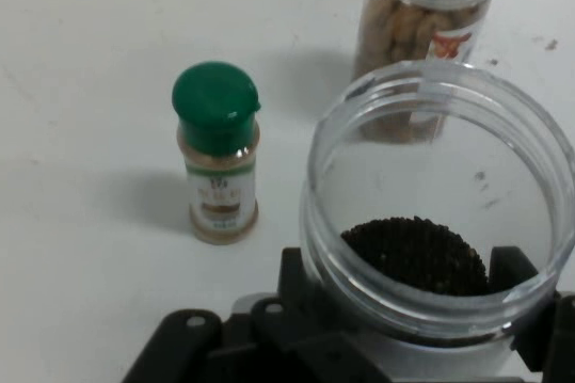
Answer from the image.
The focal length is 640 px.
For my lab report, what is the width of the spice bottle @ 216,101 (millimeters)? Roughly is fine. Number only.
33
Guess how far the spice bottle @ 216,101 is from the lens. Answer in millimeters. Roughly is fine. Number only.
270
